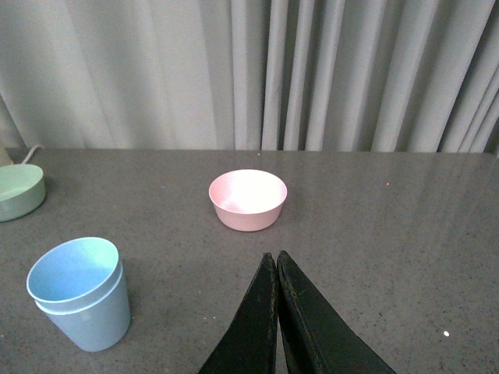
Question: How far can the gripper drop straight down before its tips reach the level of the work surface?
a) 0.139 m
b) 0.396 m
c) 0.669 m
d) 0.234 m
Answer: d)

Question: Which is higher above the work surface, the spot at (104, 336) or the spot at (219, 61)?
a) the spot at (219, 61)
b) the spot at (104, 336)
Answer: a)

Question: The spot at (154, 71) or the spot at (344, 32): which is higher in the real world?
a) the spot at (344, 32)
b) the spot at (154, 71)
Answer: a)

